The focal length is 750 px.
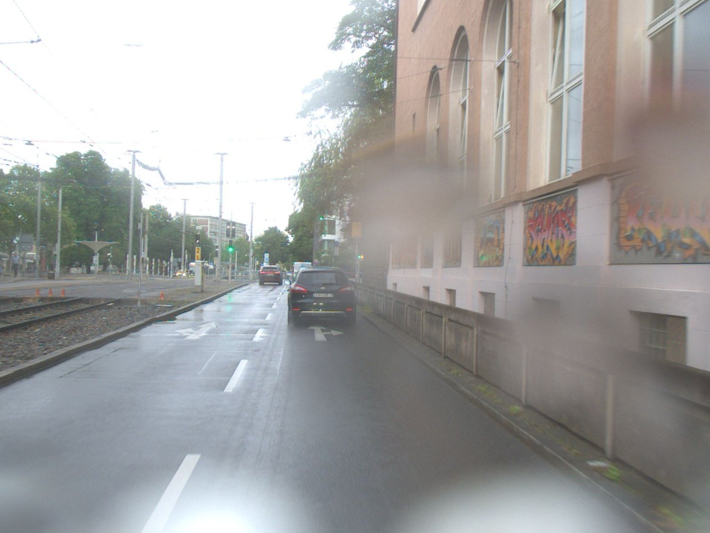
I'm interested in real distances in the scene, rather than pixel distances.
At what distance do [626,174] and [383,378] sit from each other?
4.35 m

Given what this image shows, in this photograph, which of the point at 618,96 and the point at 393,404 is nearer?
the point at 393,404

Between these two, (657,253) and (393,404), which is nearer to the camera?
(393,404)

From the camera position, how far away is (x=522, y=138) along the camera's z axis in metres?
15.4

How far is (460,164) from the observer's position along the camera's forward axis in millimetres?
23349

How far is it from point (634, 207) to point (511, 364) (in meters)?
3.28

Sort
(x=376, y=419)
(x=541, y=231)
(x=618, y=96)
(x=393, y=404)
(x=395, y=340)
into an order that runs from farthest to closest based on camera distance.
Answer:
(x=395, y=340), (x=541, y=231), (x=618, y=96), (x=393, y=404), (x=376, y=419)

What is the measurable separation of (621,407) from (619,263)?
18.3ft

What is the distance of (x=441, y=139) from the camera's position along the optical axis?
79.5 feet

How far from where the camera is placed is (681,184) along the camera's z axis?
905 centimetres

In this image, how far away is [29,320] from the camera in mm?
19206

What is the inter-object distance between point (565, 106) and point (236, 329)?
852 centimetres

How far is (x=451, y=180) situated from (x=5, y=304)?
1487 centimetres

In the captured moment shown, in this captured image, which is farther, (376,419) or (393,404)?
(393,404)

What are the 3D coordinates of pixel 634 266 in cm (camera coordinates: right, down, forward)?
(379, 0, 1028)

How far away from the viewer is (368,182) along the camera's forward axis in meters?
44.1

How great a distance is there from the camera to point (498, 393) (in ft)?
27.4

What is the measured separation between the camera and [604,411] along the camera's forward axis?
592cm

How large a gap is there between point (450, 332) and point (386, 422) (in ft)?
14.8

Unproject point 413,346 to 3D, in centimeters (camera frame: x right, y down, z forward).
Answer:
(105, 137, 1355)

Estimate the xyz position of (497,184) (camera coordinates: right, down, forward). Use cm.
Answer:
(363, -198, 1919)

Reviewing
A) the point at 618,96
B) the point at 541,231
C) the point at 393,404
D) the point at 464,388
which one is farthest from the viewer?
the point at 541,231

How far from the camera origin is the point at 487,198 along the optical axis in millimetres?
19200
